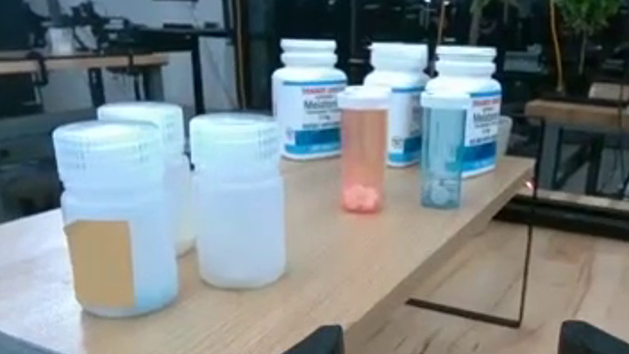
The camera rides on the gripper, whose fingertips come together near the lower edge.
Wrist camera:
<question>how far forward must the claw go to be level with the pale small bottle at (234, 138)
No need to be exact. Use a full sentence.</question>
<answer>The along-axis distance from the fingertips to the pale small bottle at (234, 138) works out to 0.10 meters.</answer>
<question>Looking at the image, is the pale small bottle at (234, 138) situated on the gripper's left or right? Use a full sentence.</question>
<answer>From the hand's current position, the pale small bottle at (234, 138) is to the left.</answer>
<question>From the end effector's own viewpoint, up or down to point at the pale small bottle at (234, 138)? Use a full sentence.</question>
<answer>In the wrist camera image, pointing straight at the pale small bottle at (234, 138) requires the gripper to move up.</answer>
